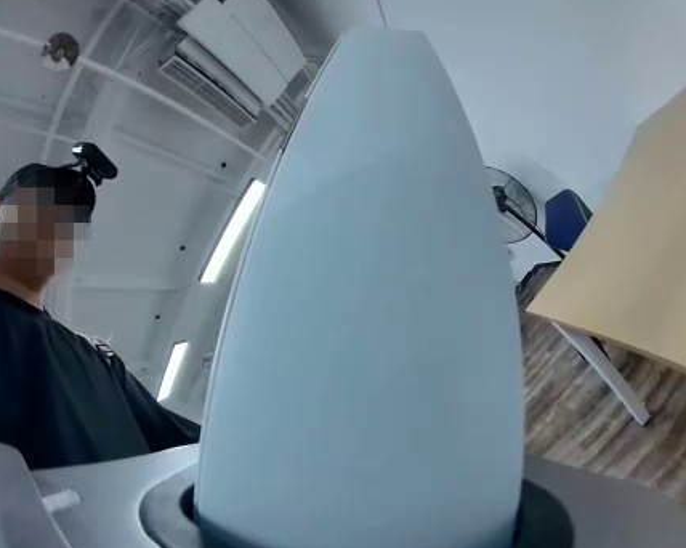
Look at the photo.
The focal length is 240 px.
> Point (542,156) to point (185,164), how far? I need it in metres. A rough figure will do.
It comes to 3.2 m.
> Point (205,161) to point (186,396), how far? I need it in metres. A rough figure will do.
It comes to 4.0 m.
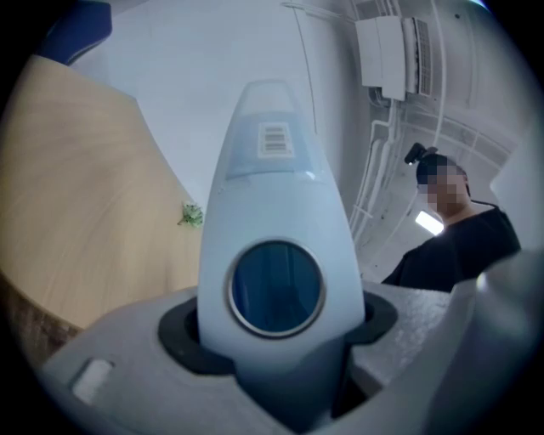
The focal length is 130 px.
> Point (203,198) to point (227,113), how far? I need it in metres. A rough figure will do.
It comes to 0.7 m.
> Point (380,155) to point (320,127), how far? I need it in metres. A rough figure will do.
It comes to 0.9 m.
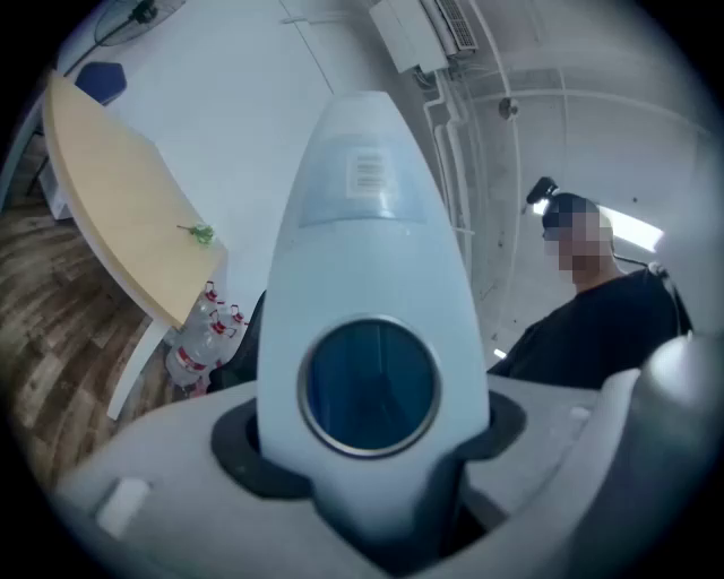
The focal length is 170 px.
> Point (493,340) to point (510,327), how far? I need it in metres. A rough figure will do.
It comes to 0.5 m.
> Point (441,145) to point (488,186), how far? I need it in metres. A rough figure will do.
It comes to 1.0 m.
